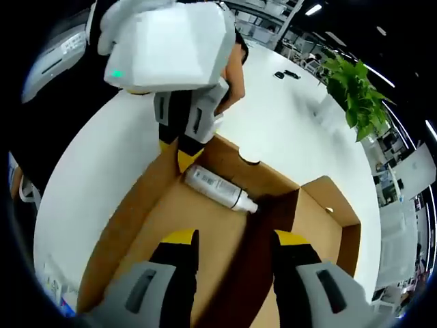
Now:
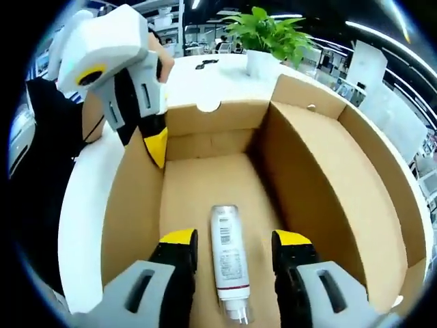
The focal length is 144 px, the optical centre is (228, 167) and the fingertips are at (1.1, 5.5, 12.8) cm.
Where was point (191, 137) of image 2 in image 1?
[221, 161]
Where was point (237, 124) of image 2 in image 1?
[261, 183]
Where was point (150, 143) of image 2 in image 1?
[181, 156]
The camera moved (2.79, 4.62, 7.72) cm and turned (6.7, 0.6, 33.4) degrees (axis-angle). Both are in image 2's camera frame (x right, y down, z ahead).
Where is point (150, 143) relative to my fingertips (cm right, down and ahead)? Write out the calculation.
Same point in image 1: (181, 156)
Lens distortion: too large to triangulate
Estimated depth ≈ 13.9 cm
Right of the camera ≈ -8.5 cm
Down from the camera ≈ -2.6 cm
From the fingertips = (right, down, depth) - fingertips = (-8.5, -2.6, 13.9) - (1.1, 5.5, 12.8) = (-9.6, -8.1, 1.1) cm
If I closed now, would that point be between the fingertips? no
